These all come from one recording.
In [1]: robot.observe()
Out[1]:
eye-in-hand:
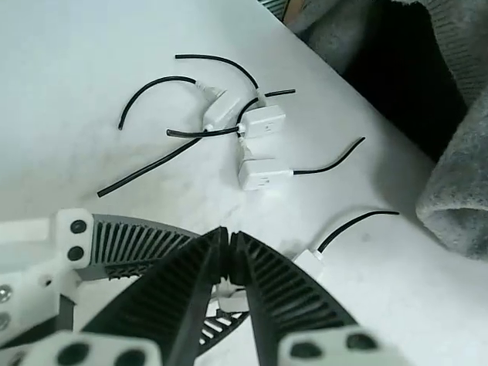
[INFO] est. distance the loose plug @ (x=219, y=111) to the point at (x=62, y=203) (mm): 184
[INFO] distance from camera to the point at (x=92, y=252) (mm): 143
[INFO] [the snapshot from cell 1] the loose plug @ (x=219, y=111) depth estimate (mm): 389
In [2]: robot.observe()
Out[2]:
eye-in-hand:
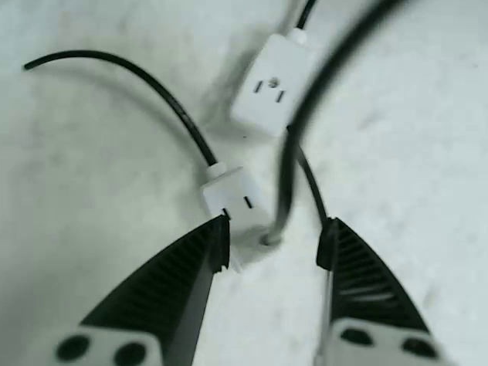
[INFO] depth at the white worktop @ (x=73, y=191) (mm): 194
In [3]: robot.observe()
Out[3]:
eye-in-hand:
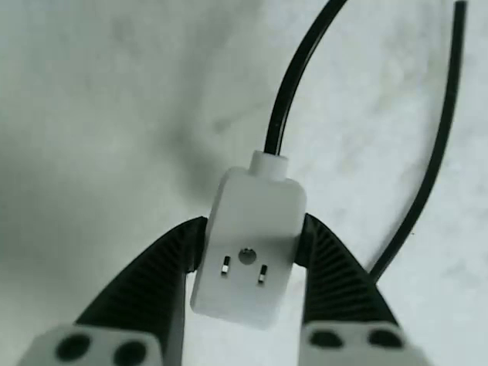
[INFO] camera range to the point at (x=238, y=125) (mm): 156
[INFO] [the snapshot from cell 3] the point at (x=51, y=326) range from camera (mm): 175
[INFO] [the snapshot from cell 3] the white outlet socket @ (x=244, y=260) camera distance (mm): 118
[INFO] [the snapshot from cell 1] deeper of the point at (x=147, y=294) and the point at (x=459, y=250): point at (x=459, y=250)
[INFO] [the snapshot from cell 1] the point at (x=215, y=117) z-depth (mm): 384
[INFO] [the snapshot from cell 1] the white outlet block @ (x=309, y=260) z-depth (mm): 349
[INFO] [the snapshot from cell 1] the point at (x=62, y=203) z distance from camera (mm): 324
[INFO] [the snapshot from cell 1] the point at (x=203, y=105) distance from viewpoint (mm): 414
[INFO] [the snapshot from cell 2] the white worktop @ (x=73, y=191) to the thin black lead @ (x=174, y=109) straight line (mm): 73
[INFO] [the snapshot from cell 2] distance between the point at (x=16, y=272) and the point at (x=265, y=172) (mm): 146
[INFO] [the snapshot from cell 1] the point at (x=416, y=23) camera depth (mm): 379
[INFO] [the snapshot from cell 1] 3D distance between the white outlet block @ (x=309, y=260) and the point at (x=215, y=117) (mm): 181
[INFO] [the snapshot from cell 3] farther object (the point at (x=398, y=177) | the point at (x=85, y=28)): point at (x=398, y=177)
